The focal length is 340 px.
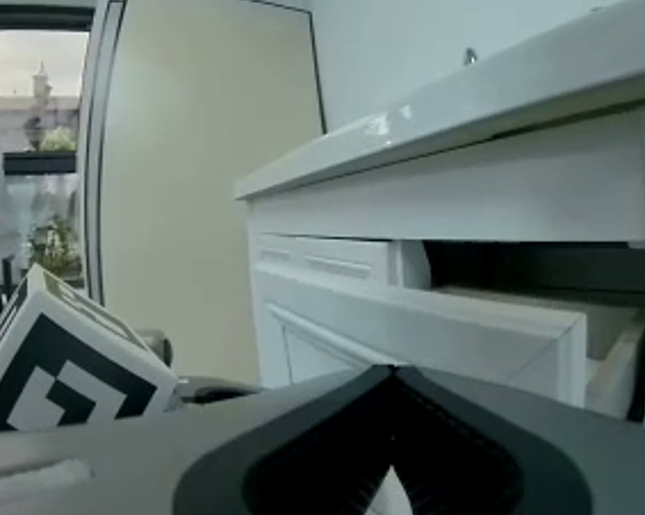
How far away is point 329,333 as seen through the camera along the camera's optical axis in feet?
0.720

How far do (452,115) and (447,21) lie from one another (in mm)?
827

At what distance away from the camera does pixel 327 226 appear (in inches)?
22.93

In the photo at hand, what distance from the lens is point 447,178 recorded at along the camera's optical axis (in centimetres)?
32.7

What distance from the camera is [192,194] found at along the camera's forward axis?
4.409 feet

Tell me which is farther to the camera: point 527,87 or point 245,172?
point 245,172

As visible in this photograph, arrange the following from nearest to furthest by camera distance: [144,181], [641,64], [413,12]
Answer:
[641,64]
[413,12]
[144,181]

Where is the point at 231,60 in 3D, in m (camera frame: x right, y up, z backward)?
(-0.453, 0.881, -1.447)

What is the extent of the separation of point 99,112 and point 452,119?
5.383 feet

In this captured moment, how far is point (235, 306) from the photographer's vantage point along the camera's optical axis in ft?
4.485

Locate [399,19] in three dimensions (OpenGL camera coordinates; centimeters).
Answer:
(23.3, 81.3, -98.6)

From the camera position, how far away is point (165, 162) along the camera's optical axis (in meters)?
1.314

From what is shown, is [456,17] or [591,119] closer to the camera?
[591,119]

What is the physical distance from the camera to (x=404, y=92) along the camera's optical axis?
1.024 meters

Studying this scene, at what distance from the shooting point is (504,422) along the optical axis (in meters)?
0.072

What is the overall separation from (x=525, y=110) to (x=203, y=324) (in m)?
1.316

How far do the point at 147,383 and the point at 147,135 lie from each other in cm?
143.0
